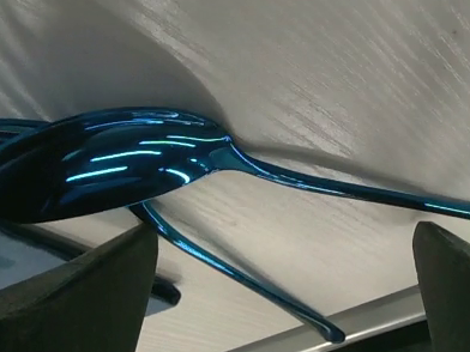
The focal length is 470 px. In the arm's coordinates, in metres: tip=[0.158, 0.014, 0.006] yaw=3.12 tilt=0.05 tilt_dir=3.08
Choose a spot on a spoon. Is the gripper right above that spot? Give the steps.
Spoon: at (94, 162)
Where the gripper would land: (283, 225)
Offset right in the image ≈ -0.040 m
Offset up in the image ≈ 0.050 m
Image right, in the arm's axes = (cos(yaw), sin(yaw)) = (cos(3.12), sin(3.12)) = (-1.000, 0.022)
Image up, in the arm's axes = (-sin(yaw), cos(yaw)) = (-0.022, -1.000)
Move = offset right × image right + offset up × image up = -0.040 × (-1.000, 0.022) + 0.050 × (-0.022, -1.000) = (0.039, -0.051) m
New position = tip + move = (0.158, 0.014) + (0.039, -0.051) = (0.197, -0.037) m
Distance to move = √(0.039² + (-0.051)²) = 0.064 m
Lined up (within 0.02 m)? 0.064 ≥ 0.02, so no
